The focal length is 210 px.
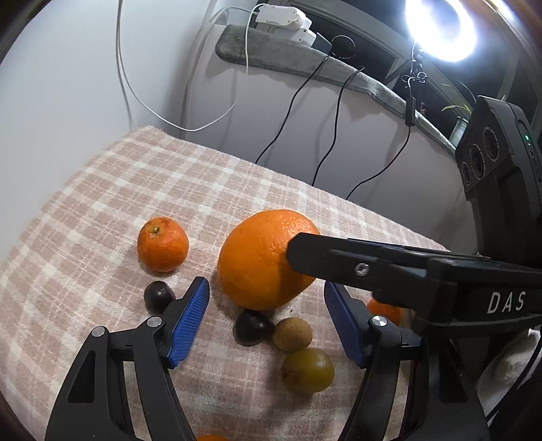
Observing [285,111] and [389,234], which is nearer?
[389,234]

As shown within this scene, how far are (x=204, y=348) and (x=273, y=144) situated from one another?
42.1 cm

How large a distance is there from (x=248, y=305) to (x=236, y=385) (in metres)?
0.056

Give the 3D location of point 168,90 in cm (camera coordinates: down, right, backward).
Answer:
(-25.3, -18.4, -29.6)

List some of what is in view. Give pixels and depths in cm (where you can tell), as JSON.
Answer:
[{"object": "small mandarin", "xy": [163, 244], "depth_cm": 12.5}, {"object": "green fruit", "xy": [308, 369], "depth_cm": 10.0}, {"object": "big orange", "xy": [261, 260], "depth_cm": 10.5}, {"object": "brown kiwi", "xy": [292, 336], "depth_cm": 12.1}, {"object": "ring light", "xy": [440, 28]}]

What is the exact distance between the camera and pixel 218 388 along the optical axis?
3.79 inches

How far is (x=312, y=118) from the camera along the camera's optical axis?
386mm

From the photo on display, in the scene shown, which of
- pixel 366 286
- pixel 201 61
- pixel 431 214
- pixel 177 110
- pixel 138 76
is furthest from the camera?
pixel 431 214

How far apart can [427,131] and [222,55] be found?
1.546 feet

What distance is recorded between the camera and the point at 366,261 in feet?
0.221

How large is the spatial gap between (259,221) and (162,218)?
0.073 meters

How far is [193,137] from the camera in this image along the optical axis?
44.1 cm

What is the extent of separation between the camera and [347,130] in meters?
0.391

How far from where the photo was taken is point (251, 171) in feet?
0.858

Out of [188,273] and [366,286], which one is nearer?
[366,286]

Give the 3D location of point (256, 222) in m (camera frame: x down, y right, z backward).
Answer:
(-0.002, -0.006, -0.117)

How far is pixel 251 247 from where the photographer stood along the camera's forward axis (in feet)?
0.354

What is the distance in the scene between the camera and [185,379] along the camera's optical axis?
0.094 meters
